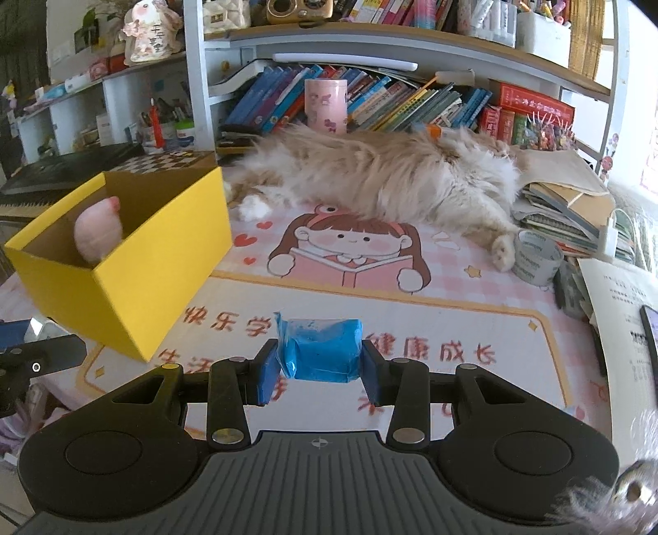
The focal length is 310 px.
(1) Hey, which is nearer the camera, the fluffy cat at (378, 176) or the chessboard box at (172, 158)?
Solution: fluffy cat
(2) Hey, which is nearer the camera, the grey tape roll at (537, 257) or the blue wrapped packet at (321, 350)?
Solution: blue wrapped packet
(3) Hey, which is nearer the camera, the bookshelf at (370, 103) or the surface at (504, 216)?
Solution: surface at (504, 216)
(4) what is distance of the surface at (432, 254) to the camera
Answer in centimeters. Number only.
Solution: 39.7
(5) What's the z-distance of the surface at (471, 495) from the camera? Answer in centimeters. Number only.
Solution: 3.7
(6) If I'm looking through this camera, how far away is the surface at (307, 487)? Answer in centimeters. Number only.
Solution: 4.3
